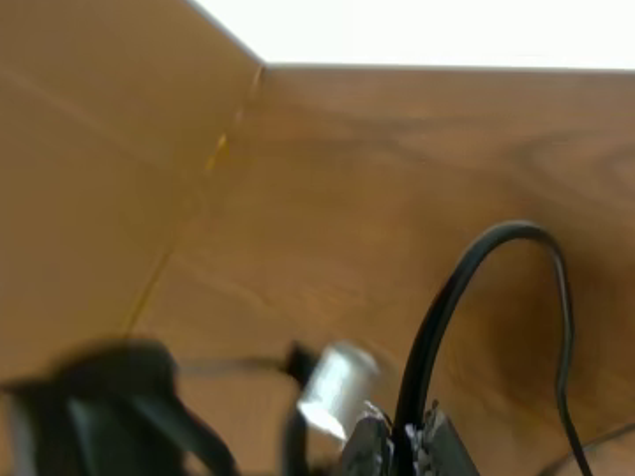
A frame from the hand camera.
Prompt: nearer the camera? pixel column 535, row 431 or pixel column 53, row 32
Response: Pixel column 535, row 431

Prompt: Q: distance between pixel column 205, row 314 and pixel column 53, row 32?
Response: 397 millimetres

Prompt: Depth reading at pixel column 36, row 332?
Response: 826 millimetres

Prompt: how far away is pixel column 187, row 327 from the camera in this shot
Response: 813 millimetres

Prompt: how far away is pixel column 205, row 314 from the camera in this shot
Response: 798 millimetres

Prompt: What's the distance to pixel column 455, row 411 from the camera position?
Response: 502 millimetres

Prompt: Could you estimate how far pixel column 498, row 438 is from the camera?
Response: 466 millimetres

